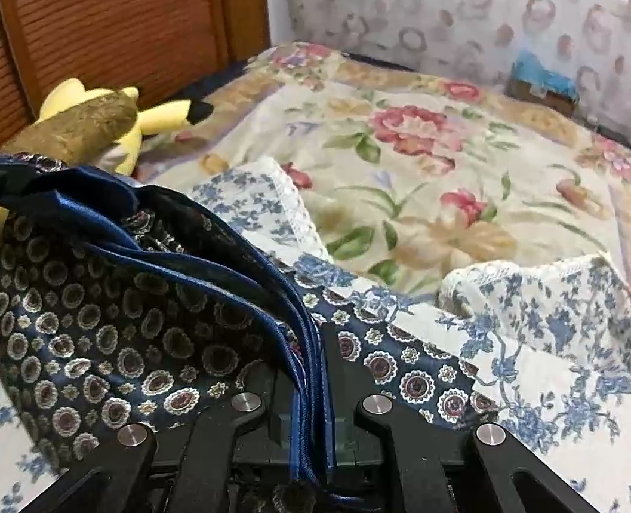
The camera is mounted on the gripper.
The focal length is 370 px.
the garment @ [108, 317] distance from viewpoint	15.8 cm
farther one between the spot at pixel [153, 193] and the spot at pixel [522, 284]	The spot at pixel [522, 284]
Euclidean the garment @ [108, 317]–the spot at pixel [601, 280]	70.9 cm
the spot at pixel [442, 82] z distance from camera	107.2 cm
